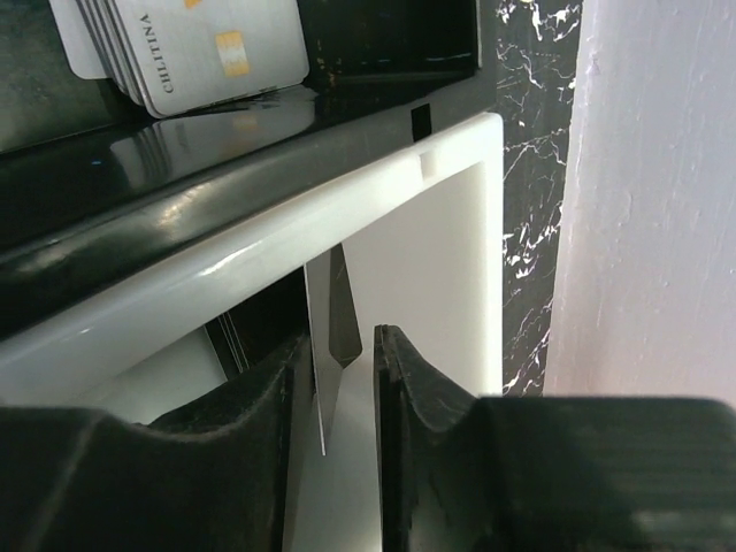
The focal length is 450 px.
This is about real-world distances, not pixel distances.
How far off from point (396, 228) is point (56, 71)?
0.10m

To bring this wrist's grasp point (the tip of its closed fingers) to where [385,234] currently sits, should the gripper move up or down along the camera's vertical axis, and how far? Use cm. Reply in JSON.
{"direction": "up", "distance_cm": 3.3}

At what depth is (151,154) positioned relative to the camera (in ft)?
0.27

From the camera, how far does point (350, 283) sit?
0.620 ft

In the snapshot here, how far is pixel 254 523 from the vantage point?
7.0 centimetres

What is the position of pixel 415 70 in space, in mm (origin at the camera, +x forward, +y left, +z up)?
(121, -13, 56)

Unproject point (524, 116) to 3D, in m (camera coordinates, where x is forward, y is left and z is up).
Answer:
(0.300, -0.104, 0.109)

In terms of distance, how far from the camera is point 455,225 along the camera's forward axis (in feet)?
0.44

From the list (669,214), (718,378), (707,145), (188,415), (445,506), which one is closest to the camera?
(445,506)

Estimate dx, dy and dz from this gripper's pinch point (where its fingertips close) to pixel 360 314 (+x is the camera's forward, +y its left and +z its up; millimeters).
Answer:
(44, -5, 2)

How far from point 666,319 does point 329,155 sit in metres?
0.43

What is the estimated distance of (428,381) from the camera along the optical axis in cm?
9.2

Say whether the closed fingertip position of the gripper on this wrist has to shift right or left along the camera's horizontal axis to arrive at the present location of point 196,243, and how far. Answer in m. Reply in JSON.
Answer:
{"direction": "left", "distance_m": 0.018}

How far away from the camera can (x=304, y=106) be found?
0.354 ft

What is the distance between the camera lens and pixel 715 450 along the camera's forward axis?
32 millimetres

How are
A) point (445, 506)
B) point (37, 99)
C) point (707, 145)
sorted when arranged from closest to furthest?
point (445, 506), point (37, 99), point (707, 145)

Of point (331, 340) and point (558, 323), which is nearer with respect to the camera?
point (331, 340)

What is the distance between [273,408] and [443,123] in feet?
0.24

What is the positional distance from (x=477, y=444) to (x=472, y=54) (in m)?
0.10

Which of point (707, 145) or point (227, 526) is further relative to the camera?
point (707, 145)

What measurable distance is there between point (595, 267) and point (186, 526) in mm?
442

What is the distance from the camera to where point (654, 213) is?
0.38 meters

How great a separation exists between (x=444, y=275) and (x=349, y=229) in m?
0.07

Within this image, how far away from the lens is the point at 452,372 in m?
0.17

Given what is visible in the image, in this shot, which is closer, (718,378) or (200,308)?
(200,308)

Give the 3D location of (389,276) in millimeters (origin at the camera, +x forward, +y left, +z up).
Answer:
(168, -8, 1)

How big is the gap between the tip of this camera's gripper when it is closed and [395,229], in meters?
0.04
